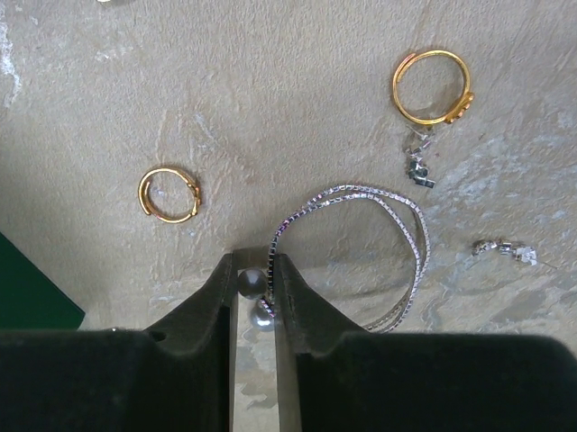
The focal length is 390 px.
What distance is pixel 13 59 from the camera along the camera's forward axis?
0.370 feet

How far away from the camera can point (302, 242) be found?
0.148m

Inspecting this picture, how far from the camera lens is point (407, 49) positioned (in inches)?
4.59

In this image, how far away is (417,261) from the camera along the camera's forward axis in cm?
15.3

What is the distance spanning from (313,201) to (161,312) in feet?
0.267

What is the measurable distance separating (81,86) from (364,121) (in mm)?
89

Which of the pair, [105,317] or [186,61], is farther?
[105,317]

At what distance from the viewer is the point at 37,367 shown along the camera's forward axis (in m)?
0.031

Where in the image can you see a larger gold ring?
(431, 85)

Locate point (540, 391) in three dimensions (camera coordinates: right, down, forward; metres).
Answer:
(0.020, 0.014, 0.032)

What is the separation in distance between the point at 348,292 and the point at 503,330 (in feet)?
0.233

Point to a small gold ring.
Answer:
(169,193)

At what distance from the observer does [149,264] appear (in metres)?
0.150

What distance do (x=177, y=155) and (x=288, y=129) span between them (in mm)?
38

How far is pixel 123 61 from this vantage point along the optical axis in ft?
0.376

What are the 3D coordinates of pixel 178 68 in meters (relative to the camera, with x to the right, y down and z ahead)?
(-0.033, -0.044, 0.116)

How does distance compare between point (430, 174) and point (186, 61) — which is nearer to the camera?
point (186, 61)

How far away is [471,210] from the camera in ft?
0.470

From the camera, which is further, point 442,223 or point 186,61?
point 442,223
